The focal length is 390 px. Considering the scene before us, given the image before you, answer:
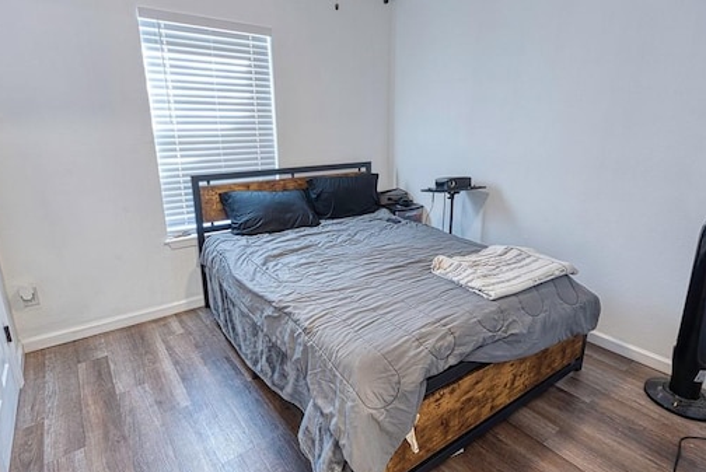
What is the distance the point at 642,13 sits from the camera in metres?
2.13

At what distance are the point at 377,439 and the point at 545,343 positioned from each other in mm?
980

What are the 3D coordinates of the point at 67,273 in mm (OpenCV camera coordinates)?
(-1872, 243, 2639)

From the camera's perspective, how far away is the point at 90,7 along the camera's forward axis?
7.78 ft

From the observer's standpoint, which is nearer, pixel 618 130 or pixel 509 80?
pixel 618 130

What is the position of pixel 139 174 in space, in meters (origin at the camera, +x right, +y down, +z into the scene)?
(-1.49, -0.43, 2.76)

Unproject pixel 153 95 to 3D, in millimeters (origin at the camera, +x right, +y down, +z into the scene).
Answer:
(-1384, -978, 2723)

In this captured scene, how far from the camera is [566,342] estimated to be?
213 centimetres

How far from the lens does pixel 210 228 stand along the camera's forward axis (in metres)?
3.10

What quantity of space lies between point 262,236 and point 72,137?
132 cm

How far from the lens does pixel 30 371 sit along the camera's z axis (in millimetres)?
2397

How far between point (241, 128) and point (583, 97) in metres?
2.47

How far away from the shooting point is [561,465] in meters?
1.73

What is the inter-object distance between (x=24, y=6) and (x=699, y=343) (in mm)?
4017

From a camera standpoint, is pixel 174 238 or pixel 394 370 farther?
pixel 174 238

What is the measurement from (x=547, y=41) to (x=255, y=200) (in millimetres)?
2348

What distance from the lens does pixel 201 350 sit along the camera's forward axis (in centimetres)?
261

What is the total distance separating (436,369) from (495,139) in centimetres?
214

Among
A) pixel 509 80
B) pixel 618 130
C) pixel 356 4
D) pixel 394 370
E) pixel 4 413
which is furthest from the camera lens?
pixel 356 4

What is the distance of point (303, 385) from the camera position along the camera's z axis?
1.78m

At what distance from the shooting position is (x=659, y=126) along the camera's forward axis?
216 cm

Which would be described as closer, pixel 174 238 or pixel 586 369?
pixel 586 369

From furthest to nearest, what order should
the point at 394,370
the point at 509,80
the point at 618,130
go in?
1. the point at 509,80
2. the point at 618,130
3. the point at 394,370
